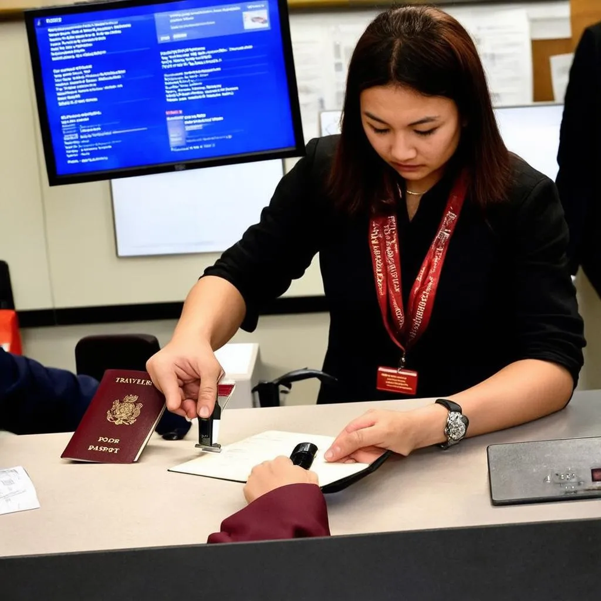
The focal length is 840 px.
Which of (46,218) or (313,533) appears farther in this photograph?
(46,218)

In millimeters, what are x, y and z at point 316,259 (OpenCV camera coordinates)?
(64, -163, 3311)

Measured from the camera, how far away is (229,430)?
1.47 m

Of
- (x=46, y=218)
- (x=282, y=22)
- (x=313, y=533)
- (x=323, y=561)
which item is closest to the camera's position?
(x=323, y=561)

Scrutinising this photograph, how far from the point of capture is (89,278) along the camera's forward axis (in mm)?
3412

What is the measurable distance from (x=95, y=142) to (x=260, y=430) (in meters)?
1.36

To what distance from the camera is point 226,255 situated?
1.73 metres

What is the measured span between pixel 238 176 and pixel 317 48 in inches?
22.9

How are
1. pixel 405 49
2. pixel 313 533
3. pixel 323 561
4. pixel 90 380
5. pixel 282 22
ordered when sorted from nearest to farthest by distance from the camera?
pixel 323 561 < pixel 313 533 < pixel 405 49 < pixel 90 380 < pixel 282 22

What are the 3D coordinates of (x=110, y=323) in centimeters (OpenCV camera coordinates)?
(-78, 10, 345)

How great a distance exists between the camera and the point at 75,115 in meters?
2.49

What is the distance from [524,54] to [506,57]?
7cm

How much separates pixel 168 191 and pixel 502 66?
1.39 meters

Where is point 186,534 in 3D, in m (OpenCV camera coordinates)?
(-0.14, 0.30, 1.06)

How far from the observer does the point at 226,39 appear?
234 cm

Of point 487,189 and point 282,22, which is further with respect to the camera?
point 282,22

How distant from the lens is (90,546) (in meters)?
1.04

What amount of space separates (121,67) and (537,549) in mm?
2105

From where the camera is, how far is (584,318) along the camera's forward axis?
3256mm

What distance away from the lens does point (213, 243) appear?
11.1 ft

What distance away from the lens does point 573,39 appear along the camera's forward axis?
3.12 meters

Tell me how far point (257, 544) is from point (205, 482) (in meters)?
0.61

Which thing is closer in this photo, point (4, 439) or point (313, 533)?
point (313, 533)
